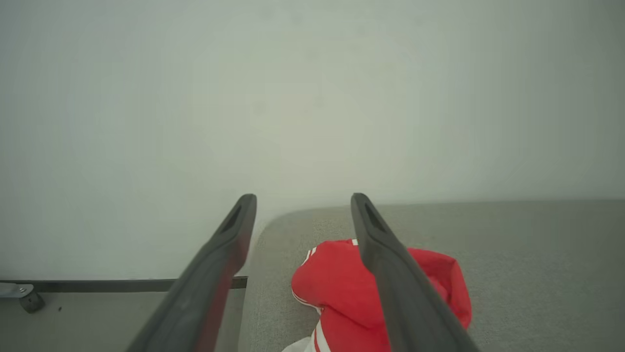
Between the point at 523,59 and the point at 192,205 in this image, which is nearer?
the point at 523,59

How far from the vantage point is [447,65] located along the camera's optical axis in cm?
42.7

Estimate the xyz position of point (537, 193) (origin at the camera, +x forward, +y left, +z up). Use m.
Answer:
(0.568, -0.545, 0.009)

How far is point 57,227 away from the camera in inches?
24.78

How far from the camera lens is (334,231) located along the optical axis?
43.6cm

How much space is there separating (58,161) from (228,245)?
0.73m

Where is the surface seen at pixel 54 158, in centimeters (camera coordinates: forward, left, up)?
(52.4, 60.1, 9.1)

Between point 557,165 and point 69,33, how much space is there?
3.368 feet

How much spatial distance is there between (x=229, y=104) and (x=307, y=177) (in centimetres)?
22.1

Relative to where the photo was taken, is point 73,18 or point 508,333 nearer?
point 508,333

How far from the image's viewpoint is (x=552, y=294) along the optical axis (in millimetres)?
306

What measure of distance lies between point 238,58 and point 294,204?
1.078 feet

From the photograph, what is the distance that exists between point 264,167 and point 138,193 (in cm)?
32.4

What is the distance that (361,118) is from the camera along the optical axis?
1.581 ft

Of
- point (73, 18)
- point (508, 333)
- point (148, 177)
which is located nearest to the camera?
point (508, 333)

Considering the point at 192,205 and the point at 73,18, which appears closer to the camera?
the point at 73,18

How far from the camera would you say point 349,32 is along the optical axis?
401 mm

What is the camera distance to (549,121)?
1.557 ft

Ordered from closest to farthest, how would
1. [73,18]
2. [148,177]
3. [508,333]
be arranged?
[508,333] → [73,18] → [148,177]

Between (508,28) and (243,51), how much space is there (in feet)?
1.51

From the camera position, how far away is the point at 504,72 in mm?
429

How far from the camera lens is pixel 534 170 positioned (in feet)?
1.76

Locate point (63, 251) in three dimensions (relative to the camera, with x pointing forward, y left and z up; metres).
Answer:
(0.678, 0.746, -0.161)
